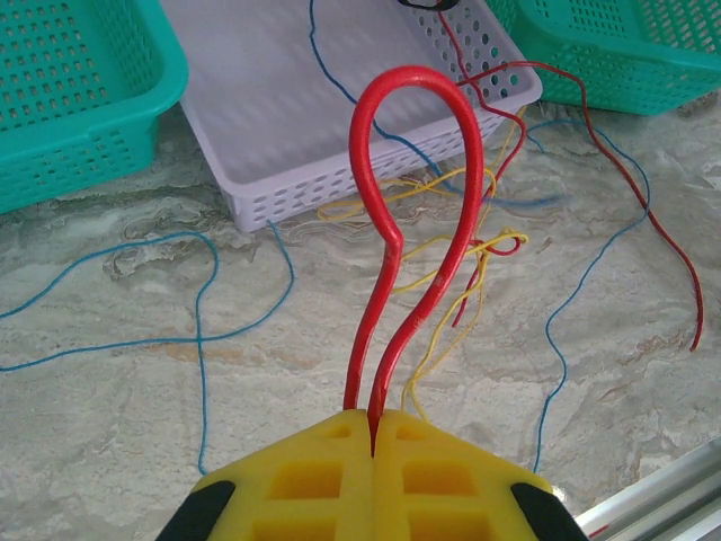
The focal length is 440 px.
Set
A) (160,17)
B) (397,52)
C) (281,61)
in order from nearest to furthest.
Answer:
(160,17) < (281,61) < (397,52)

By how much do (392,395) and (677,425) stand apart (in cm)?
23.9

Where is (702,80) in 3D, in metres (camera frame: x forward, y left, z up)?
(0.392, -0.302, 0.171)

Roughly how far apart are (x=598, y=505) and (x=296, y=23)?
47.5cm

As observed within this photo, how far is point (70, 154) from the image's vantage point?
10.28 inches

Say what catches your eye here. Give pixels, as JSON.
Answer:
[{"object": "red cable", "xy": [411, 76]}]

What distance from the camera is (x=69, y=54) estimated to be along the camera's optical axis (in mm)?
347

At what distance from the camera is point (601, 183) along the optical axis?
425mm

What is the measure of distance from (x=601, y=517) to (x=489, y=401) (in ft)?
0.372

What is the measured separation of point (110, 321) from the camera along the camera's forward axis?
11.55 inches

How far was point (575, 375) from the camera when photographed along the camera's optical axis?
0.350 metres

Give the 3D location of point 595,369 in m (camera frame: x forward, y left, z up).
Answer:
(0.356, -0.186, -0.079)

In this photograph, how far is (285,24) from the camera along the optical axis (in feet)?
1.335

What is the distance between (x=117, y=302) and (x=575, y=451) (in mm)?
347

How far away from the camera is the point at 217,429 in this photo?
285 mm

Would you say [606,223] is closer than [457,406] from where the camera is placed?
No

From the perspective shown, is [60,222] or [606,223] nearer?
[60,222]

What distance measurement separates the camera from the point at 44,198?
0.301 m
